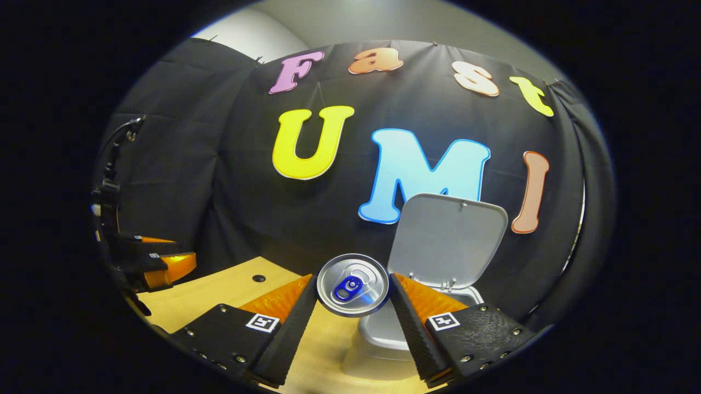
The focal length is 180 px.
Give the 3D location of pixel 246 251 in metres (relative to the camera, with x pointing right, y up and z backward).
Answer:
(-0.498, -0.266, -0.693)

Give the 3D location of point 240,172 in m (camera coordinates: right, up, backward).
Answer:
(-0.499, 0.152, -0.663)

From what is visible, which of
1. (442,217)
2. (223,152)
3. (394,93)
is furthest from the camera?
(223,152)

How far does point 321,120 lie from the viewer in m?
0.536

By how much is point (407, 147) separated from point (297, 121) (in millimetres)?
399

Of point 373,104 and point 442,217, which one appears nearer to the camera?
point 442,217

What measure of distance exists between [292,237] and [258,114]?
0.644 metres

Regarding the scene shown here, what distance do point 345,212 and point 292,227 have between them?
0.214 metres

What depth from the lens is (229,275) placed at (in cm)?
49.1

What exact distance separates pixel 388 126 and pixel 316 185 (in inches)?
11.95

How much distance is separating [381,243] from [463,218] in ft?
0.956

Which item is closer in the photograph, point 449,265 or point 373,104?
point 449,265

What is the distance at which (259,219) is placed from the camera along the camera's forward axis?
2.128 feet

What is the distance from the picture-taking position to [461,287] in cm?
24.2

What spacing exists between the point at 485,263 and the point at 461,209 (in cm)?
13.0

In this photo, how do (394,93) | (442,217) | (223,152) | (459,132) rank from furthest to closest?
1. (223,152)
2. (394,93)
3. (459,132)
4. (442,217)

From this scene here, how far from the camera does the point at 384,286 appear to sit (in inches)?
5.02

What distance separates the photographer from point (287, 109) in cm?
58.0

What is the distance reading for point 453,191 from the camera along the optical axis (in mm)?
406

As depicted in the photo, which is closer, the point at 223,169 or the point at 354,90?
the point at 354,90

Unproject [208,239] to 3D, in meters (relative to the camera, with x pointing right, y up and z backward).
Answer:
(-0.770, -0.229, -0.688)

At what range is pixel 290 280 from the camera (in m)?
0.581

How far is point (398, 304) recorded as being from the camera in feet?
0.353
